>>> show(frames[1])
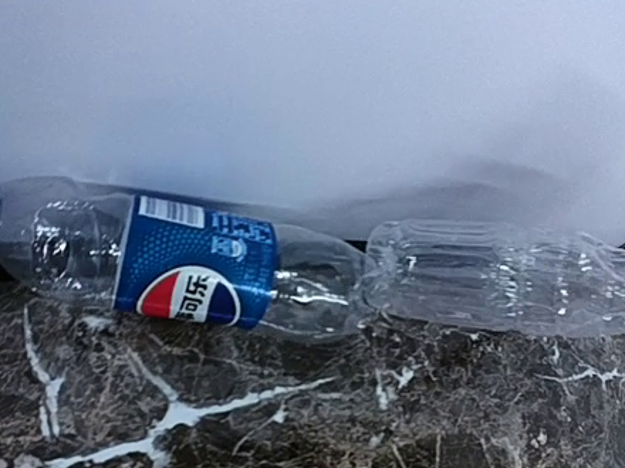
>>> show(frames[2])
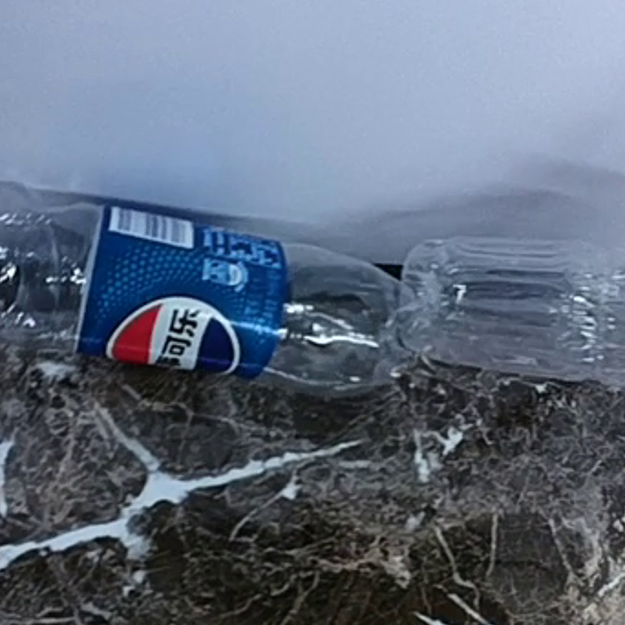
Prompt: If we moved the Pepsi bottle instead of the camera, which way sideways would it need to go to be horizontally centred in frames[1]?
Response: right

